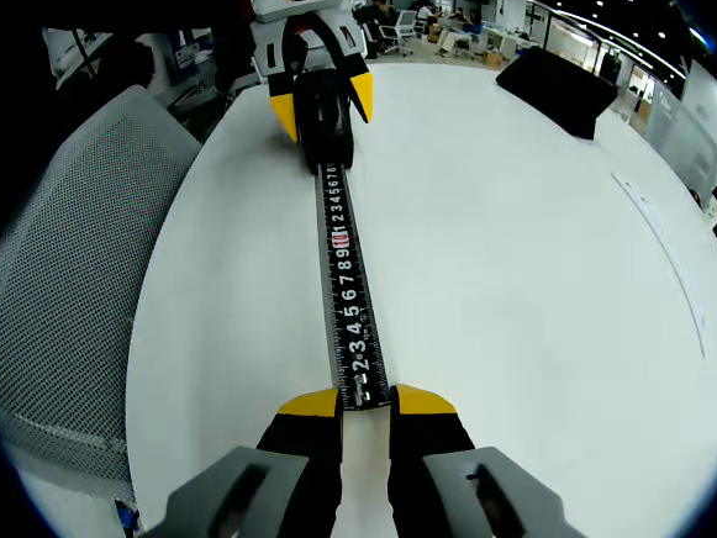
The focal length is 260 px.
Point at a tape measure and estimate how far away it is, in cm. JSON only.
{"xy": [362, 380], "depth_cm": 11.2}
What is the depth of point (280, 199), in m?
0.21
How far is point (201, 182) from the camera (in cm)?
24.2
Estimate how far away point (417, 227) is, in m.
0.18
